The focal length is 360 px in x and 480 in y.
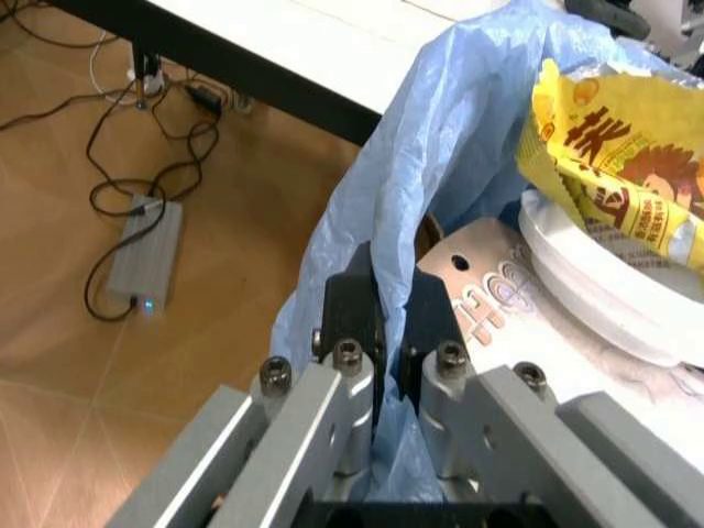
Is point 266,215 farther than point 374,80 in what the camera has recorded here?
Yes

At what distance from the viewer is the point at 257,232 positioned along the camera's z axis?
1.170 metres

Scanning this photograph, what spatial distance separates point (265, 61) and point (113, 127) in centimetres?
113.8

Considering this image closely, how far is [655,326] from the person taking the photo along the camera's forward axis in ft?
0.376

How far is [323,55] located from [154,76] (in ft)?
3.941

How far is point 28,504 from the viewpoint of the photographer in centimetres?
68.8

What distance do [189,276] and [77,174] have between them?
410 millimetres

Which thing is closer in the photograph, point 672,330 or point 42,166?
point 672,330

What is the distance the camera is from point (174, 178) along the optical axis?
1152mm

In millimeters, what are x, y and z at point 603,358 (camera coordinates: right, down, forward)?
(92, 25, 128)

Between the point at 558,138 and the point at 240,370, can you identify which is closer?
the point at 558,138

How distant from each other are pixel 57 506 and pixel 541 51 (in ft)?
3.143

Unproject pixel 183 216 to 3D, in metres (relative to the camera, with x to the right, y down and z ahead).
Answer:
(-0.513, -0.114, 1.101)

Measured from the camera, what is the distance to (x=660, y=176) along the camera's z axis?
0.123 metres

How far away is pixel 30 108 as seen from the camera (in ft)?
3.559

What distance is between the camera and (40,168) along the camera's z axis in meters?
1.008

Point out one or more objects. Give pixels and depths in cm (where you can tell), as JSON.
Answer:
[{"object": "puffy light-blue bag", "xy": [440, 132]}, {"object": "white plate", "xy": [615, 298], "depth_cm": 11.7}]

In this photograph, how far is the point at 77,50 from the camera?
125.7 centimetres
